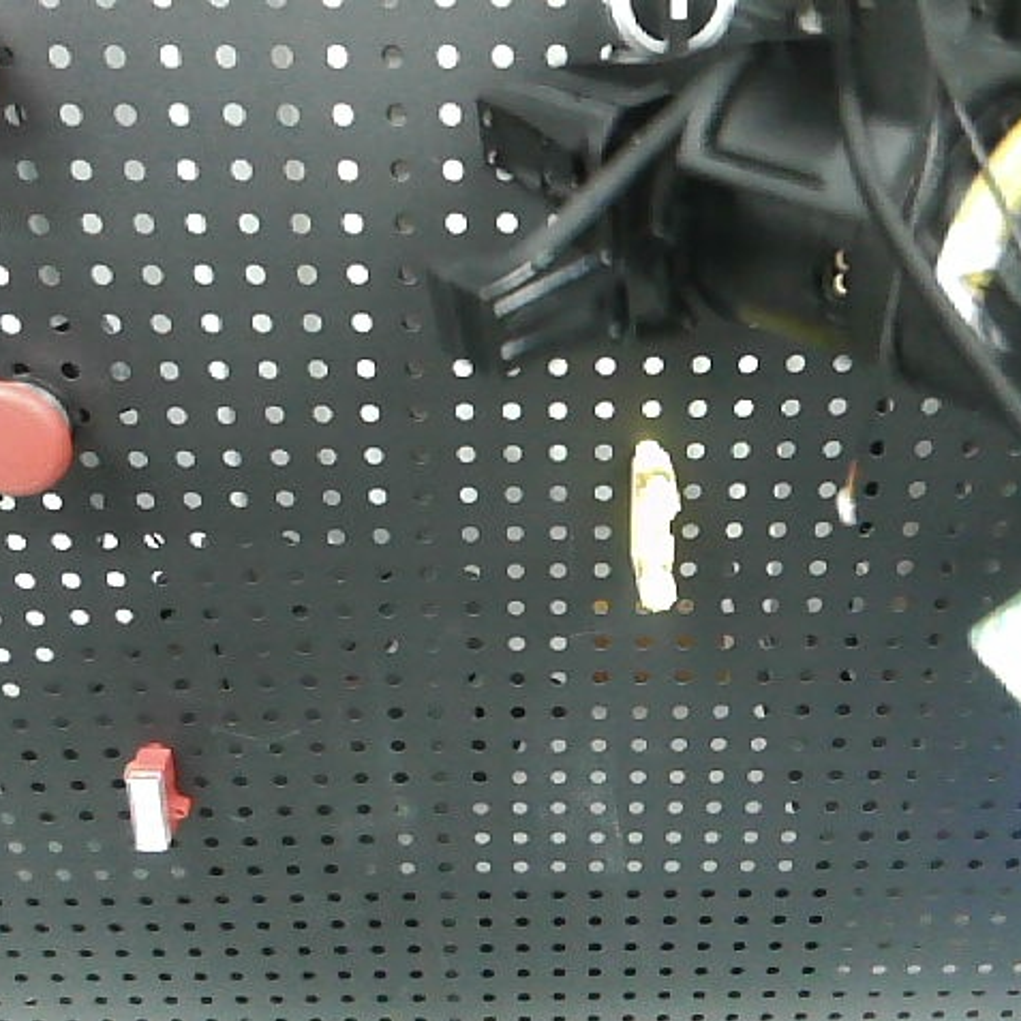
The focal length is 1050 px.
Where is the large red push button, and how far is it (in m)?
(11, 439), 0.329 m
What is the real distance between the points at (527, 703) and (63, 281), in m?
0.22
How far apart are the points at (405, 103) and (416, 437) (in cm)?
10.7
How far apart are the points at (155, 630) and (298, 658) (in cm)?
5.3
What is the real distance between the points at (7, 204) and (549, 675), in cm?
24.2
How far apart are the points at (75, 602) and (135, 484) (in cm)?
5.7
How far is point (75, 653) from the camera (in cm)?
39.5
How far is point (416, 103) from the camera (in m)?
0.31
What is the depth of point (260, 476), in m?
0.36
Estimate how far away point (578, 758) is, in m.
0.42
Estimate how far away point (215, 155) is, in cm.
31.7
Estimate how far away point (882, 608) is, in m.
0.39
